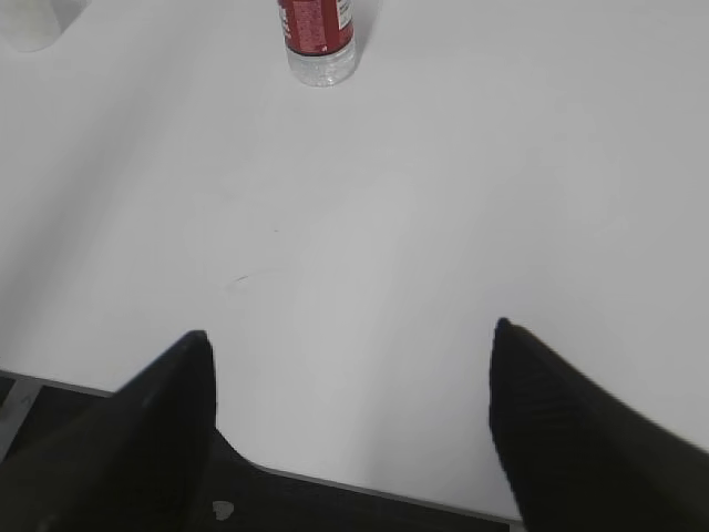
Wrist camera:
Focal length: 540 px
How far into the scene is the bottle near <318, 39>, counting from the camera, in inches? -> 16.6
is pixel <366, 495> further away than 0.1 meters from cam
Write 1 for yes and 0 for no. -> 1
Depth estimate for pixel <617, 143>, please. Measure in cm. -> 43.0
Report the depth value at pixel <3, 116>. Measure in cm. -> 50.0
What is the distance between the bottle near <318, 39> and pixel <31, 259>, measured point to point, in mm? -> 271
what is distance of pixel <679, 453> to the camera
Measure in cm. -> 7.3
